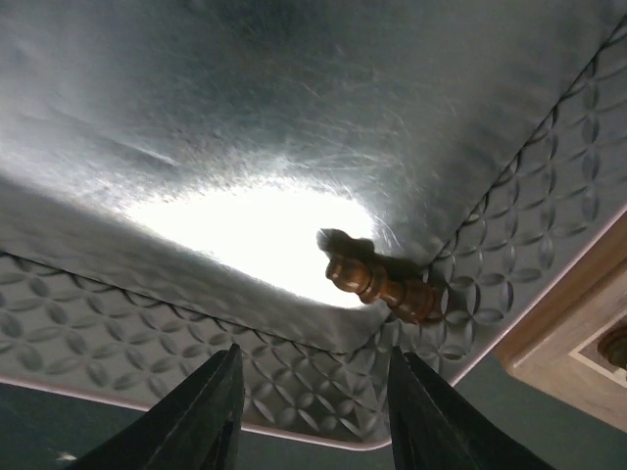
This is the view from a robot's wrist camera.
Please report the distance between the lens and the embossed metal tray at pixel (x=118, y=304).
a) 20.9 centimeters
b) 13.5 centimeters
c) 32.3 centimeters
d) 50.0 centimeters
b) 13.5 centimeters
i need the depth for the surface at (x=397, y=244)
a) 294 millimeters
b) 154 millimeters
b) 154 millimeters
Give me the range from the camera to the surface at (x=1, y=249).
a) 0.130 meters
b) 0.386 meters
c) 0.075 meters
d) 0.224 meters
a) 0.130 meters
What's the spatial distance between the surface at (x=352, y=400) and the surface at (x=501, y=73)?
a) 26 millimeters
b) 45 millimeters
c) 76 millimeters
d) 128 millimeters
d) 128 millimeters
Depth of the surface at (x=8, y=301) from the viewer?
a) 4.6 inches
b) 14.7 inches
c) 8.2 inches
a) 4.6 inches
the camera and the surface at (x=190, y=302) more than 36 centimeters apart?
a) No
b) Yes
a) No
